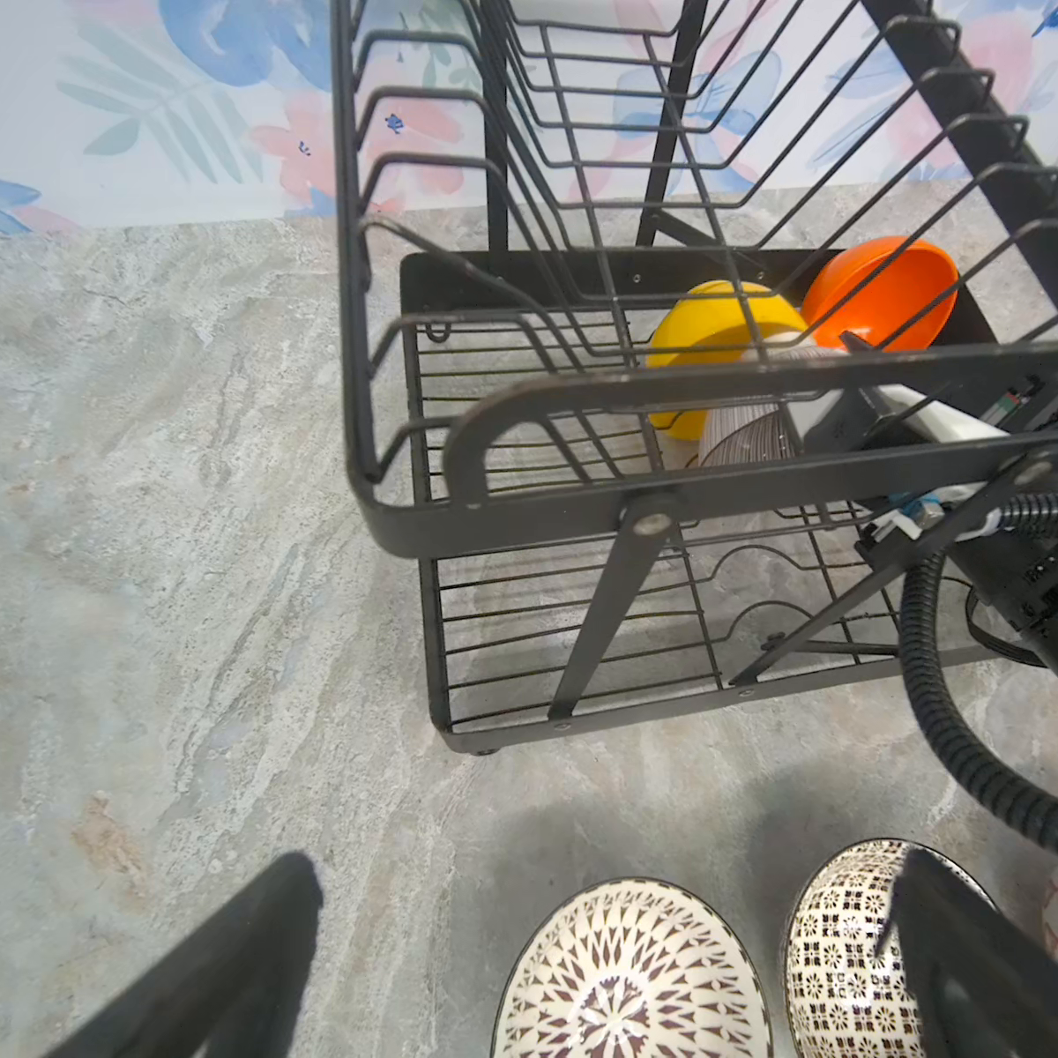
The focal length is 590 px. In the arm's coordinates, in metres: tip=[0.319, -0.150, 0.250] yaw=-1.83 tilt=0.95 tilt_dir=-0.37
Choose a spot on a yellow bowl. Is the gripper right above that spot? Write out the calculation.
Yellow bowl: at (705, 324)
Going straight down, the gripper lands at: (530, 878)
Offset right in the image ≈ 0.083 m
Offset up in the image ≈ 0.261 m
Image right, in the arm's axes = (cos(yaw), sin(yaw)) = (cos(-1.83), sin(-1.83)) = (-0.256, -0.967)
Image up, in the arm's axes = (-sin(yaw), cos(yaw)) = (0.967, -0.256)
Move = offset right × image right + offset up × image up = 0.083 × (-0.256, -0.967) + 0.261 × (0.967, -0.256) = (0.231, -0.147) m
Goal = tip + move = (0.319, -0.150) + (0.231, -0.147) = (0.550, -0.297) m
Length of the move = √(0.231² + (-0.147)²) = 0.274 m
Lined up (within 0.02 m)? 0.274 ≥ 0.02, so no
